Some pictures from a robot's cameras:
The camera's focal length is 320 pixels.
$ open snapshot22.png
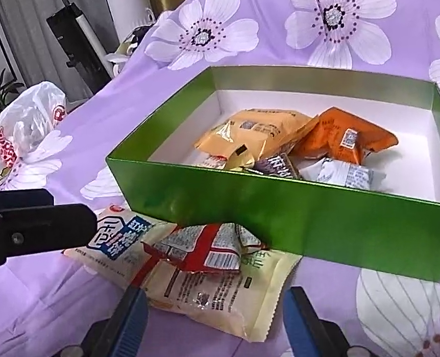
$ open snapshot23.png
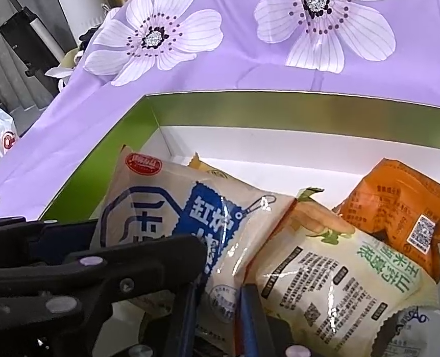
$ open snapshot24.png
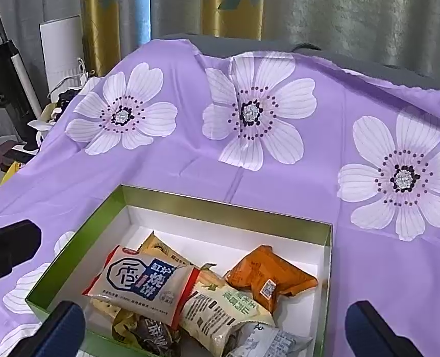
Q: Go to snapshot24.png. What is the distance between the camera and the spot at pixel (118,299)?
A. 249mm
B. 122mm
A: A. 249mm
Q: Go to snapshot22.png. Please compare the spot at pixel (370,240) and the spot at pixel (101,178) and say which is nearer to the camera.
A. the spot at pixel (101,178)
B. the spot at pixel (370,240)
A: B. the spot at pixel (370,240)
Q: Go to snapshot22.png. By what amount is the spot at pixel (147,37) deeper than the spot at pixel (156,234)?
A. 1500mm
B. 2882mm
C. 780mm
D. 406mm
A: D. 406mm
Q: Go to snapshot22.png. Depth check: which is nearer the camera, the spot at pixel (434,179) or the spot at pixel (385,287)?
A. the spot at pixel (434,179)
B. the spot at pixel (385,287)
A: B. the spot at pixel (385,287)
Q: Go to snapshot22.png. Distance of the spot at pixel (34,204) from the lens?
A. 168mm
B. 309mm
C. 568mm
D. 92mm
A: A. 168mm
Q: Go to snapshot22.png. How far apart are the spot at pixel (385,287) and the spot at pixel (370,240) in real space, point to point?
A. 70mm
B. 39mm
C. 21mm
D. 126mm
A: B. 39mm
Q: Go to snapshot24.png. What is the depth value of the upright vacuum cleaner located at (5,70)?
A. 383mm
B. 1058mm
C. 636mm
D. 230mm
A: B. 1058mm
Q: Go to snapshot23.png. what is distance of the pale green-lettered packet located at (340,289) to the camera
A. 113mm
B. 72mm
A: A. 113mm
